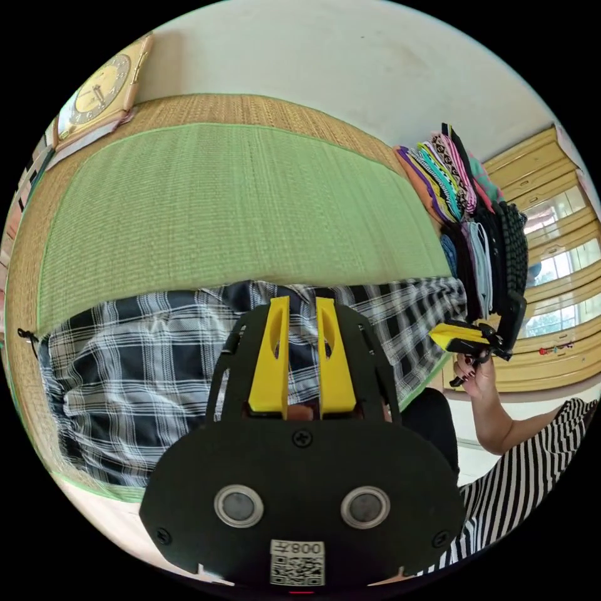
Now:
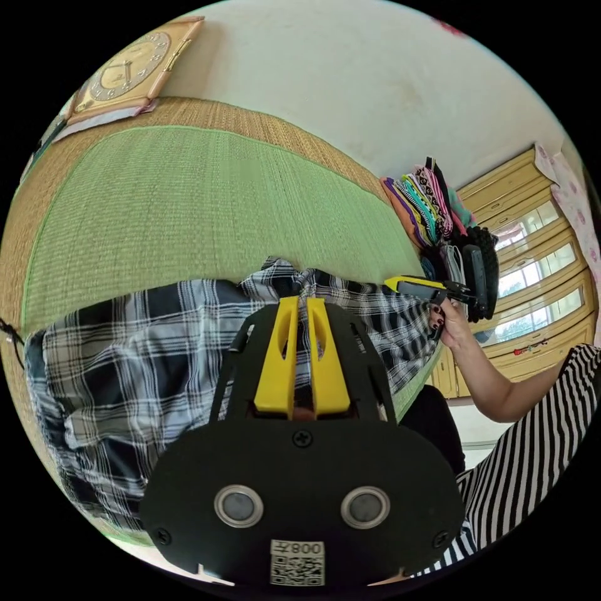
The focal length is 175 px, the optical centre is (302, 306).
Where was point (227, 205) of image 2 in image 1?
[186, 201]
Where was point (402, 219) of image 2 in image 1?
[418, 191]
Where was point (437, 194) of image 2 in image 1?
[456, 163]
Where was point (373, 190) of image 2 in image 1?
[382, 160]
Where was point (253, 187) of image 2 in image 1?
[217, 175]
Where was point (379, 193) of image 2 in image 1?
[390, 162]
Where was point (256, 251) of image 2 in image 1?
[210, 244]
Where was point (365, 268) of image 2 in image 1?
[354, 249]
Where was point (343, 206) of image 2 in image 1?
[332, 178]
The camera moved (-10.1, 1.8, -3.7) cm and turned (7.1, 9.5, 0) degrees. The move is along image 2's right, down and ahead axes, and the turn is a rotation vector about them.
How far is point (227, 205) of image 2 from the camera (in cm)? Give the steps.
Match in image 1: (186, 201)
Lens distortion: too large to triangulate
Depth ≈ 23.4 cm
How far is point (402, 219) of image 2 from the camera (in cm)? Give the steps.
Match in image 1: (418, 191)
Lens distortion: too large to triangulate
Depth ≈ 70.9 cm
